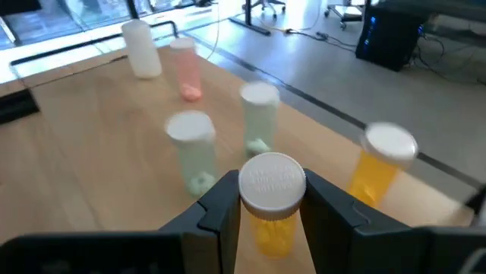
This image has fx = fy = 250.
- Would the pink bottle located at (183,46) have to shift left in the image to move horizontally toward the white cap located at (272,175)?
- No.
- Suppose the pink bottle located at (183,46) is moved to where the white cap located at (272,175) now sits. Which way does it go in the image, right or left?
- Right.
- In a top-to-bottom list of what's in the photo, would the white cap located at (272,175) be placed ahead of the pink bottle located at (183,46)?
- No.
- For a time-of-flight sensor at the lens, would the white cap located at (272,175) or the pink bottle located at (183,46) return its echo earlier? Answer the pink bottle located at (183,46) or the white cap located at (272,175).
- The white cap.
